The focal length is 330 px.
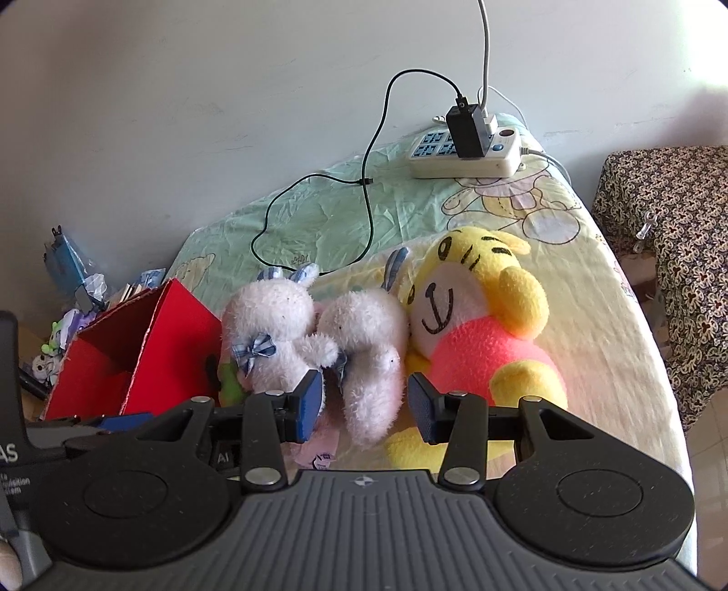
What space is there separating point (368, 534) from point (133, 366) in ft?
1.863

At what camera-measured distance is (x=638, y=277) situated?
0.793 metres

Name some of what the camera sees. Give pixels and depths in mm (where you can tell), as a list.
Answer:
- white power strip [455,168]: 427 mm
- black cable [364,182]
- black charger [468,132]: 367 mm

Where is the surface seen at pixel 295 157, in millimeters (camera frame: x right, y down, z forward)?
(-136, -269, 613)

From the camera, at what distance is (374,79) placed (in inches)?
19.57

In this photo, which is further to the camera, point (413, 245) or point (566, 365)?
point (413, 245)

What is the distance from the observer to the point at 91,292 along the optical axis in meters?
0.758

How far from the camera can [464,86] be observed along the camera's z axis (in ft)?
1.620

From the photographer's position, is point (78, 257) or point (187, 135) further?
point (78, 257)

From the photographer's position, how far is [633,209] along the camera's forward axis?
0.432m

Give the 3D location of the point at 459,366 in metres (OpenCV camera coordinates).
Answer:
(0.057, 0.043, 0.200)

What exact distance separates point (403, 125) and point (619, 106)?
0.459 m

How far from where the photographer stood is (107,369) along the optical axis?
43.8cm

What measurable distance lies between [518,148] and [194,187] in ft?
2.114

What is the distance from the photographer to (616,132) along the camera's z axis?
0.504m

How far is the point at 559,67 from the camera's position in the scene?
1.424 feet

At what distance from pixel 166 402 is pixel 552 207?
0.451 meters

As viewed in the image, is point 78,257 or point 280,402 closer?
point 280,402
